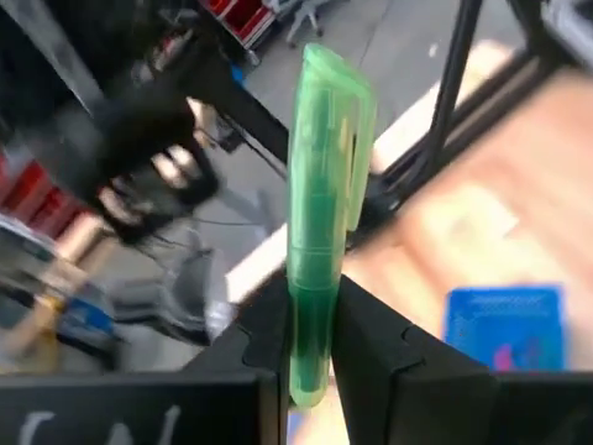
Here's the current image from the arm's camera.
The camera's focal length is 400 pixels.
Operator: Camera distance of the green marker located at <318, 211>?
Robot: around 3.2 in
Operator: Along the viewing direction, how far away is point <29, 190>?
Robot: around 173.9 in
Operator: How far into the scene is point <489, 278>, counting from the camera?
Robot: around 20.5 in
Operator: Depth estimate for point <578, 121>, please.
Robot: around 21.8 in
